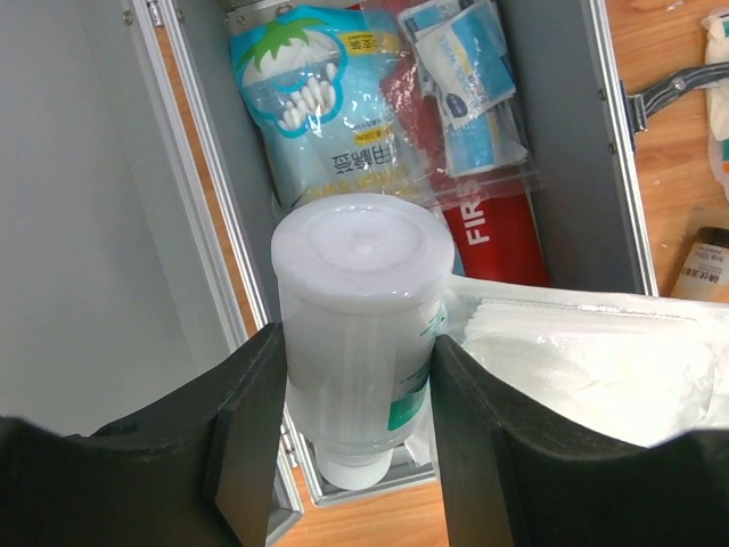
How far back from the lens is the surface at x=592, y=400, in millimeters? Estimated at 143 mm.
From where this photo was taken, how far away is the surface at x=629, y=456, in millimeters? The surface at x=629, y=456 sits about 42 mm away.
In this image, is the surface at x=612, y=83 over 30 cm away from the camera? Nope
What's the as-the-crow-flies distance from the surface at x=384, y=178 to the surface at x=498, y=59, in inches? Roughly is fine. Close to 3 in.
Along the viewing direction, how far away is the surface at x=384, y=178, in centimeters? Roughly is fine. It's roughly 27 cm from the lens.
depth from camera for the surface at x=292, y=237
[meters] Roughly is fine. Looks like 0.12 m.
